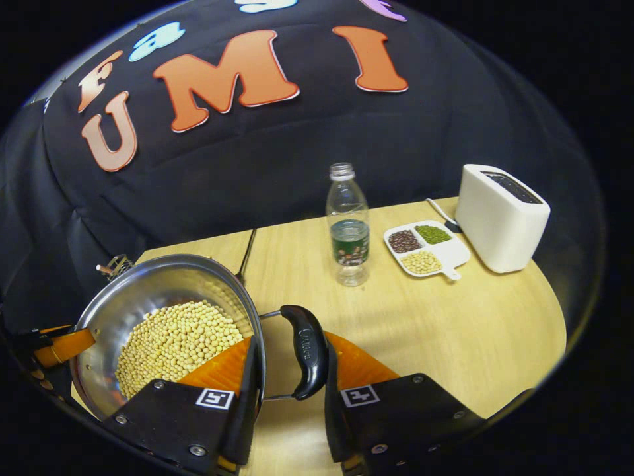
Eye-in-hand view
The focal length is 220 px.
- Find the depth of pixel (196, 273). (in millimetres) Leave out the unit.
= 195
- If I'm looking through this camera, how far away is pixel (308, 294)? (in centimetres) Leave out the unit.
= 29
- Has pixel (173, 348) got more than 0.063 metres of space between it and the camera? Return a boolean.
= True
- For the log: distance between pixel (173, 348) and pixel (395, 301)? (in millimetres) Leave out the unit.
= 274
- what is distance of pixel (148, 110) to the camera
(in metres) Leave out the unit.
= 0.33
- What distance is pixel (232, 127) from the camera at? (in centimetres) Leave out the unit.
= 43
